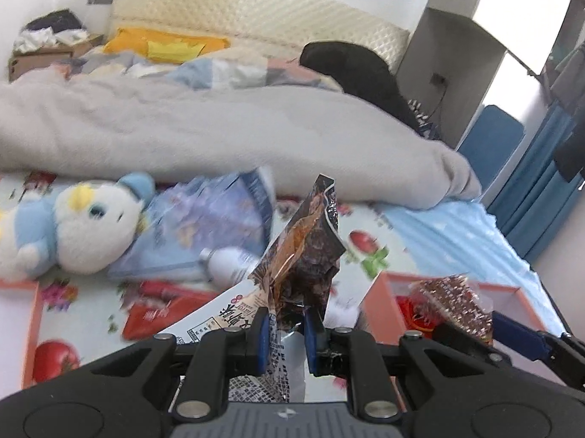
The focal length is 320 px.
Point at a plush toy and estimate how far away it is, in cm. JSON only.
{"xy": [81, 230], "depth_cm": 31.8}
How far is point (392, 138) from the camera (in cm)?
84.4
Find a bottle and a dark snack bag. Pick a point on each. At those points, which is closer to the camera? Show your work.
Bottle: at (228, 266), depth ~ 41.4 cm
Dark snack bag: at (294, 274), depth ~ 15.0 cm
Comparison: 15.0 < 41.4
Closer: dark snack bag
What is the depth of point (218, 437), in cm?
5.1
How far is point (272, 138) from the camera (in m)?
0.659
